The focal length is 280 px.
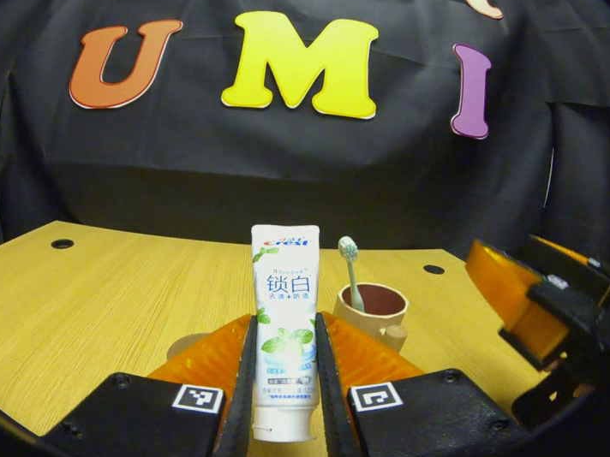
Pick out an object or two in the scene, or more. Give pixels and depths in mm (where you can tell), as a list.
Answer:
- toothbrush [350,255]
- wooden desktop [69,317]: 237 mm
- beige cup [374,312]
- white toothpaste tube [285,292]: 129 mm

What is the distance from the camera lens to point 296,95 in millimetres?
541

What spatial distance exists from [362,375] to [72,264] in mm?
510

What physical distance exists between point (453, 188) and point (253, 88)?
0.591 metres

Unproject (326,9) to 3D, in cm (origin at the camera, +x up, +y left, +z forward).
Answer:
(61.7, -6.9, 47.6)

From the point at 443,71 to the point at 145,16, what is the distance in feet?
2.655

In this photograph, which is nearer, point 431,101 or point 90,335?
point 90,335

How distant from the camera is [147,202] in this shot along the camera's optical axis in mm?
539

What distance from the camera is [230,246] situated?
60.5cm

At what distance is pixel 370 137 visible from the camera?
59.6 cm

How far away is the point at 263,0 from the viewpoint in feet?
1.461

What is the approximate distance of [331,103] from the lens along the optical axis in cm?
55.9

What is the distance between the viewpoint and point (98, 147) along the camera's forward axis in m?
0.464

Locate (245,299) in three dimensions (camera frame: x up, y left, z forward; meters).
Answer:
(-0.126, 0.089, 0.400)

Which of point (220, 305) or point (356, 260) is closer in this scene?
point (220, 305)

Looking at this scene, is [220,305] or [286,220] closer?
[220,305]

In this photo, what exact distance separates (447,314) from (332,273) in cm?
24.1

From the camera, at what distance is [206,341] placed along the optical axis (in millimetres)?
112
